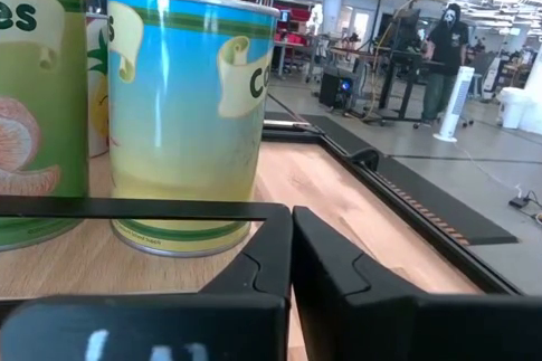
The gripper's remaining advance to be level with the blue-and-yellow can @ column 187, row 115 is 5.4 cm.
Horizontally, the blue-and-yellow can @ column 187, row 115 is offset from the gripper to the left.
